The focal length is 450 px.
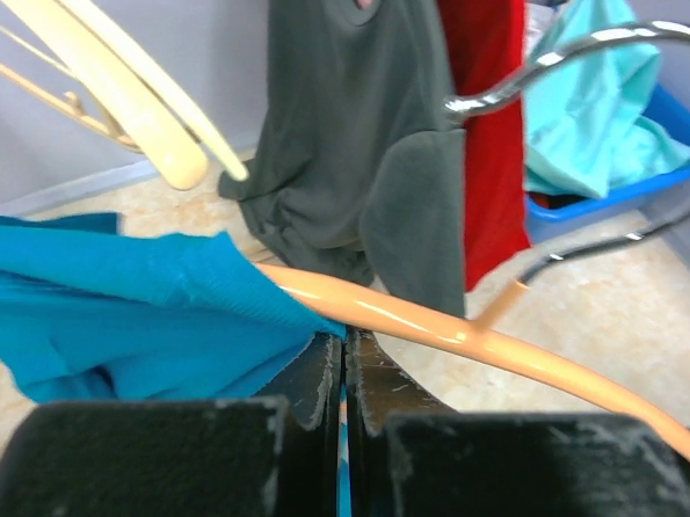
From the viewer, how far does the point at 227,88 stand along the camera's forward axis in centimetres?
75.5

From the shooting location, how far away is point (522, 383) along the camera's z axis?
1.946 ft

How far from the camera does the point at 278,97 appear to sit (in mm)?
648

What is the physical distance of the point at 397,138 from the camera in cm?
30.3

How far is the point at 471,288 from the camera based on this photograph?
45.8 centimetres

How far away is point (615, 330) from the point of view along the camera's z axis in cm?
62.4

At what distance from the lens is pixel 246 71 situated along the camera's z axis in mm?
741

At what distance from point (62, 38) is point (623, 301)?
707mm

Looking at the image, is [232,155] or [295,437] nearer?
[295,437]

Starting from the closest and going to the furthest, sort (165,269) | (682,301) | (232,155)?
1. (165,269)
2. (232,155)
3. (682,301)

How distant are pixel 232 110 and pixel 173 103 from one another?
0.600 m

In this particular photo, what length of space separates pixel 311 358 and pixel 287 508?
6.1cm

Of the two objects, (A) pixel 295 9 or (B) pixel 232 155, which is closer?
(B) pixel 232 155

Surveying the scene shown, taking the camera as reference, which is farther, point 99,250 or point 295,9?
point 295,9

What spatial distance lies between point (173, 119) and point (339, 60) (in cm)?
28.3

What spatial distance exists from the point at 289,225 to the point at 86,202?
0.379m

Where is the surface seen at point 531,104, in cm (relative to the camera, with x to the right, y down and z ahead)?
(23.7, -19.5, 57.5)

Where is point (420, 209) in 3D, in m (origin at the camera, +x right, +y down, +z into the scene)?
(0.052, -0.034, 0.316)

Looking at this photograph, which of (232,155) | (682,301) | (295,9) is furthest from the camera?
(682,301)

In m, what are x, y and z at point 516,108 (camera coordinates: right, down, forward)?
(0.110, -0.096, 0.291)

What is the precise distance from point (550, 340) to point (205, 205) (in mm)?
573

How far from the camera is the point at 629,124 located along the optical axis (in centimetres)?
61.9

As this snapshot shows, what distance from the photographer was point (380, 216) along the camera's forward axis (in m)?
0.368
